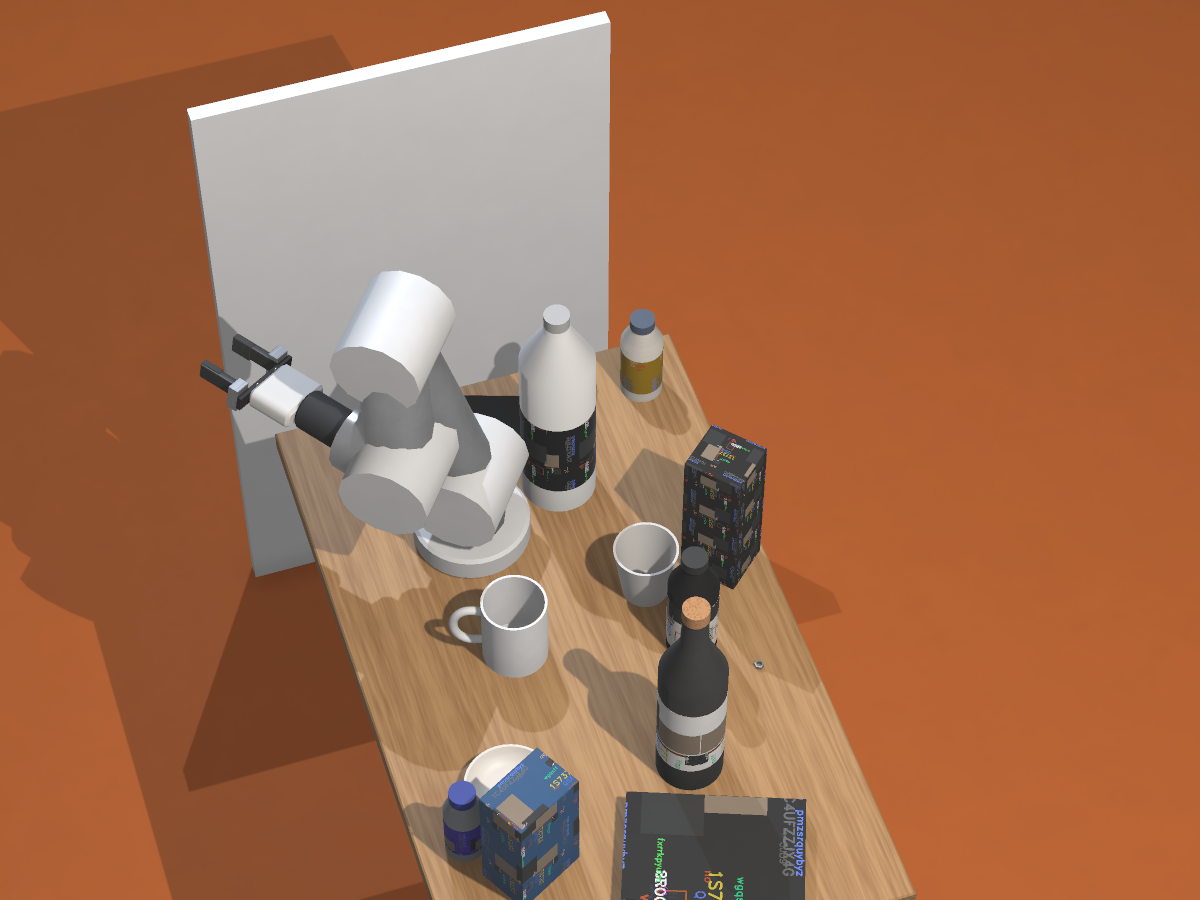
| est. distance the bottle at (691,703) to the point at (583,661) (metres) | 0.3 |
| lens-to-bottle at (691,703) distance (metres) | 3.5 |
| viewer distance to the cup at (645,562) (metres) | 3.8 |
| distance from camera to the box at (530,827) (metres) | 3.4 |
| the point at (583,661) or the point at (392,802) in front | point at (583,661) |
